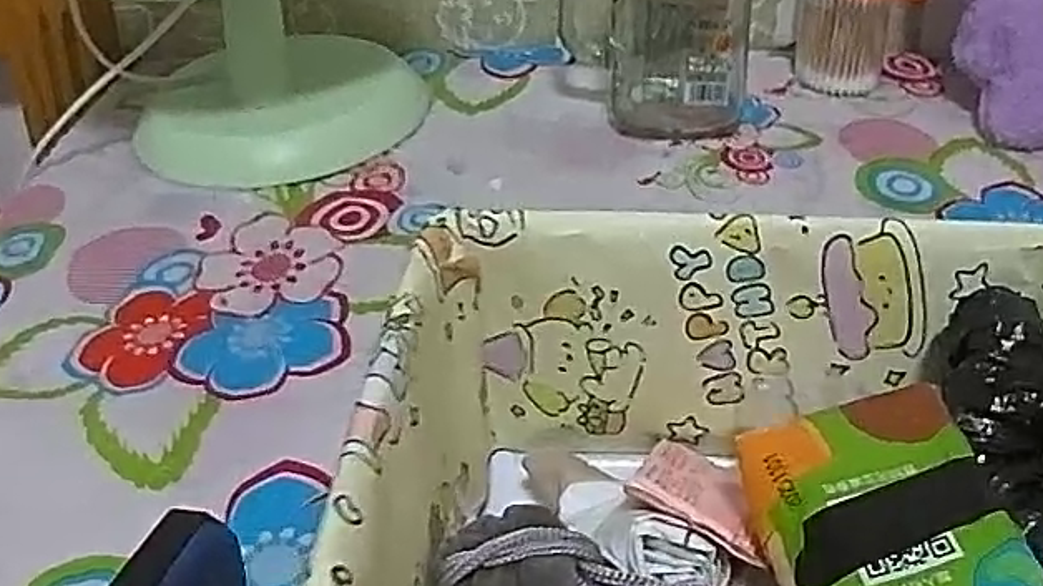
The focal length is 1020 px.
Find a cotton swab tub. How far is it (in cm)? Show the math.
Location: (849, 27)
Endpoints: (800, 11), (901, 46)
Span in the image = √((901 - 800)² + (46 - 11)²) = 107 px
Real span ≈ 6.6 cm
Distance from the camera = focal length × real span / span in the image = 1020 × 6.6 / 107 = 62.9 cm
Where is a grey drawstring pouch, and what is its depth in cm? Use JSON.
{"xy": [522, 576], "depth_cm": 21.5}
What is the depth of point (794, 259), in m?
0.291
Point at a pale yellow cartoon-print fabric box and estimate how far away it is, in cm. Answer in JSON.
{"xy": [374, 399], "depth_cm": 21.9}
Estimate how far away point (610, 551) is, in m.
0.228
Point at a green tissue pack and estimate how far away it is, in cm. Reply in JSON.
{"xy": [891, 515], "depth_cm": 21.5}
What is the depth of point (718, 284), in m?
0.293
